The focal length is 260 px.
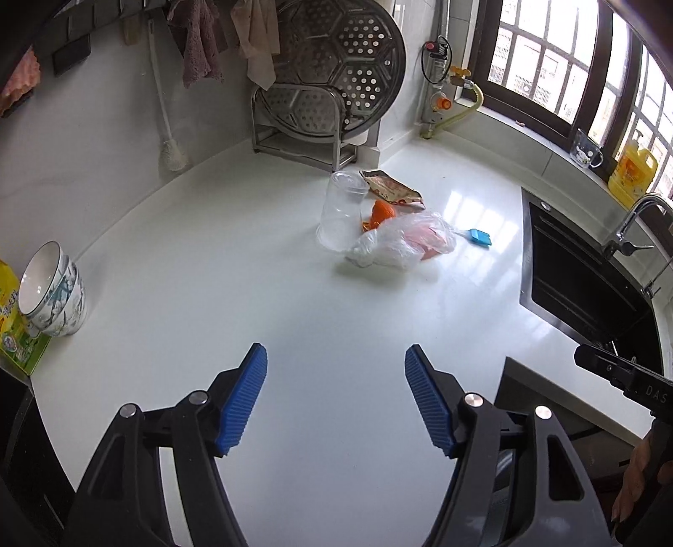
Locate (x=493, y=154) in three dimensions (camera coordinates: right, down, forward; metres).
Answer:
(0.449, -0.365, 0.570)

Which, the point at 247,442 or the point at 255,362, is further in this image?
the point at 247,442

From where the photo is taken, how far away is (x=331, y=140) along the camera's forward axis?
0.410 metres

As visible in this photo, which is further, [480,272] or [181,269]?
[480,272]

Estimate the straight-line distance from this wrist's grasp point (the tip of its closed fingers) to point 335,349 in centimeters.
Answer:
13.2

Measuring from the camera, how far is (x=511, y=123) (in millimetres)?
507

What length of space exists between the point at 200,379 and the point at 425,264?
0.309m

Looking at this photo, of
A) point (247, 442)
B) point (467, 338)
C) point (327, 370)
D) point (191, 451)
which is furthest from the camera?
point (467, 338)

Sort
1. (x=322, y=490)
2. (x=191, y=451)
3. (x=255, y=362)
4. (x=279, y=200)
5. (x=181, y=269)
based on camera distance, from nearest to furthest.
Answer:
1. (x=191, y=451)
2. (x=255, y=362)
3. (x=322, y=490)
4. (x=181, y=269)
5. (x=279, y=200)

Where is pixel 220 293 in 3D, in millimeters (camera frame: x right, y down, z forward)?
(-140, 13, 290)

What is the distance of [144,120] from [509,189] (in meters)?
0.788

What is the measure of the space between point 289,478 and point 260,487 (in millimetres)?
29

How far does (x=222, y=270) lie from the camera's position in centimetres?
31.1

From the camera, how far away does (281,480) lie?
6.91 inches

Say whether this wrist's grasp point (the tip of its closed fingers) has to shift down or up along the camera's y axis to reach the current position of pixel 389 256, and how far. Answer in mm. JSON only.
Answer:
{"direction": "up", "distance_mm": 65}

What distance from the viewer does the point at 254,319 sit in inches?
10.74

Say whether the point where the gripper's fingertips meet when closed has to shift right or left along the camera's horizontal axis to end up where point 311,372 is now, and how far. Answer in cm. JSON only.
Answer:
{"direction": "left", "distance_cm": 2.4}

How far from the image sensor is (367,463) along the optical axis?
0.190 metres

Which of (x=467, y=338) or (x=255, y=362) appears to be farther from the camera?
(x=467, y=338)

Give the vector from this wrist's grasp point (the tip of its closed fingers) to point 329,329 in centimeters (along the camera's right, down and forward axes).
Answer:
(-0.8, 1.6, 14.1)

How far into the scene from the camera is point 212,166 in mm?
442

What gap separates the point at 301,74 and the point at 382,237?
0.341m

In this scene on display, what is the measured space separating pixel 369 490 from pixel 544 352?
0.286 meters

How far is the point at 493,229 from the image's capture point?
0.402 metres

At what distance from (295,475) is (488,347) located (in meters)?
0.254

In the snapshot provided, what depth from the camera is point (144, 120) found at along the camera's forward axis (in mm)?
267

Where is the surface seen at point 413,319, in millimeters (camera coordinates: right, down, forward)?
(89, 43, 284)
